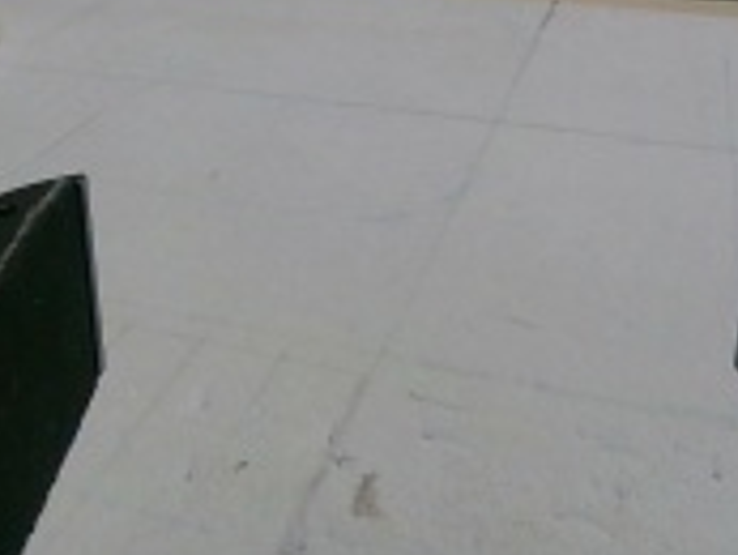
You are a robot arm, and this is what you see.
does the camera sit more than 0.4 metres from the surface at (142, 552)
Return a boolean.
false
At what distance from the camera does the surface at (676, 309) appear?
about 0.22 metres
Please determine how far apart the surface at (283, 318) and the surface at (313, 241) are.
about 0.03 metres
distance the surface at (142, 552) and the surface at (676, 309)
about 0.13 metres
